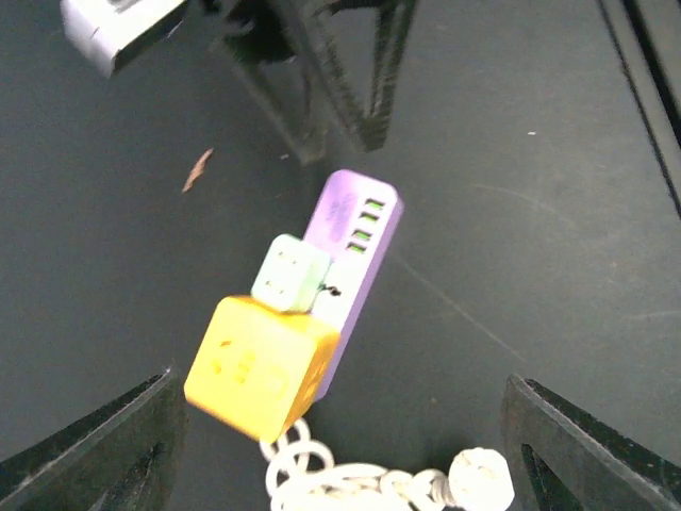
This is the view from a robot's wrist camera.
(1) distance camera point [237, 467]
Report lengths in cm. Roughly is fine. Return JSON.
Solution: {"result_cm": 31}
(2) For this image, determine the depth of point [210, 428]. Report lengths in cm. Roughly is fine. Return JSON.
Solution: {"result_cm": 32}
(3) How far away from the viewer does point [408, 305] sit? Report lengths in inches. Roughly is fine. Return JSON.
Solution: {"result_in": 11}
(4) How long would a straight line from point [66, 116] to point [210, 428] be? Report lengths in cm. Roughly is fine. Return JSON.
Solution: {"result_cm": 32}
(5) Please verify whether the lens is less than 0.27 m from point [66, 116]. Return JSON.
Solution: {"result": false}
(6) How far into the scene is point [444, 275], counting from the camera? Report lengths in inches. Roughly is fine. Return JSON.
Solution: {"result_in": 11}
